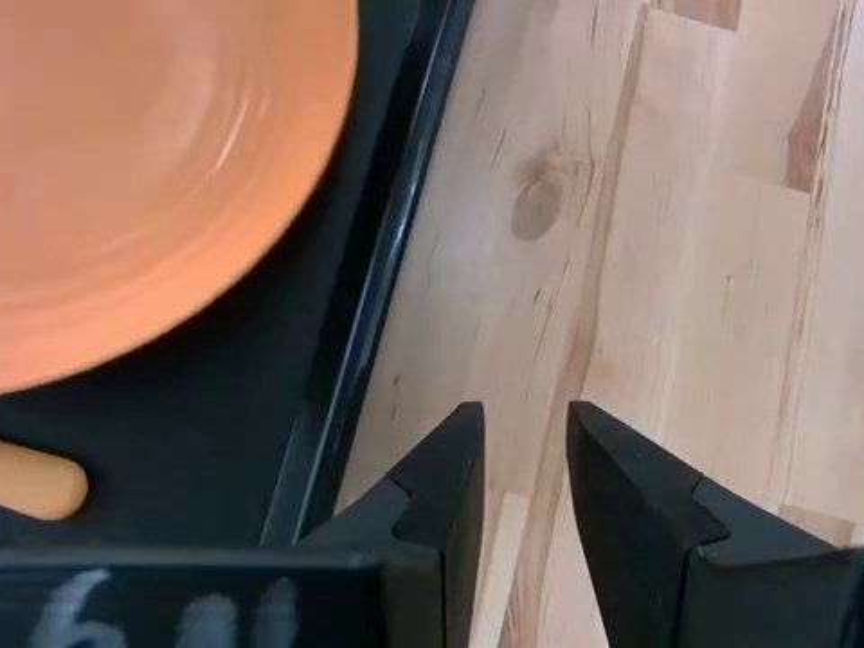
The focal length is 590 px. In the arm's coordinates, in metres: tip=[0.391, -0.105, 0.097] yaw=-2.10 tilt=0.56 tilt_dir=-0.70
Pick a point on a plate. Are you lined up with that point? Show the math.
Plate: at (121, 125)
Spot straight below the gripper: (479, 440)
Offset right in the picture ≈ -0.132 m
Offset up in the picture ≈ 0.111 m
Picture right, in the arm's axes = (cos(yaw), sin(yaw)) = (cos(-2.10), sin(-2.10)) = (-0.505, -0.863)
Picture up, in the arm's axes = (-sin(yaw), cos(yaw)) = (0.863, -0.505)
Move = offset right × picture right + offset up × picture up = -0.132 × (-0.505, -0.863) + 0.111 × (0.863, -0.505) = (0.162, 0.058) m
New position = tip + move = (0.391, -0.105) + (0.162, 0.058) = (0.553, -0.047) m
Length of the move = √(0.162² + 0.058²) = 0.172 m
Lined up (within 0.02 m)? 0.172 ≥ 0.02, so no
